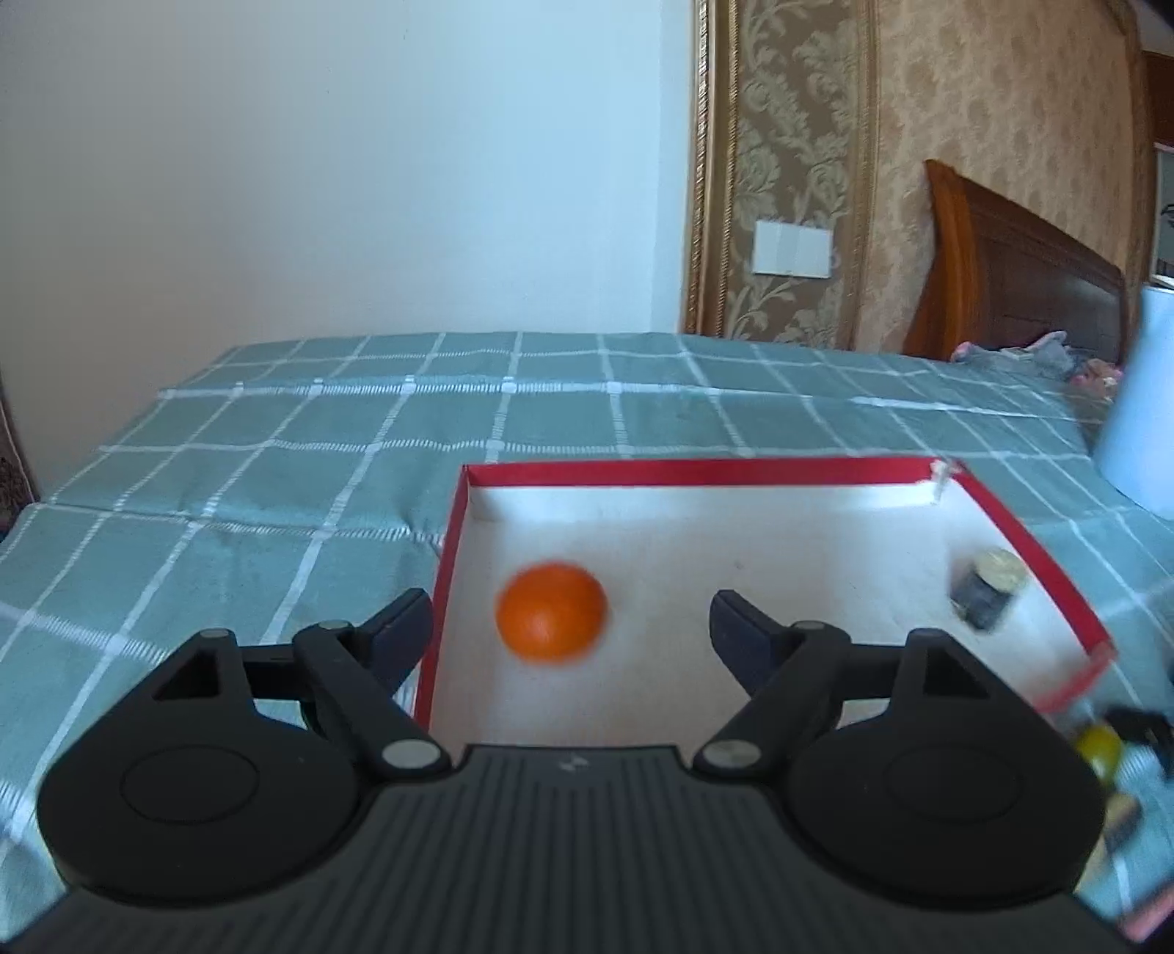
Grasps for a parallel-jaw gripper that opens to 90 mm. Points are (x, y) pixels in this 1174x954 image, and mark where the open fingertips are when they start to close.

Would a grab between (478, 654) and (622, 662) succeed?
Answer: Yes

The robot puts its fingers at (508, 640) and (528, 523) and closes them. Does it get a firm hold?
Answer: No

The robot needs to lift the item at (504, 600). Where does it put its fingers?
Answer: [[473, 640], [630, 641]]

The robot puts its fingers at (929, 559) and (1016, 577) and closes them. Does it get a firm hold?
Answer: No

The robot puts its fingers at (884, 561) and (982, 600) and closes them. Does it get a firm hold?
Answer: No

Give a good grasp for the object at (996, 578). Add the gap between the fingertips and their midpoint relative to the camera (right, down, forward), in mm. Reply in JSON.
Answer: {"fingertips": [[946, 578], [1023, 628]], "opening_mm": 56, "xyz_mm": [221, 74, 223]}

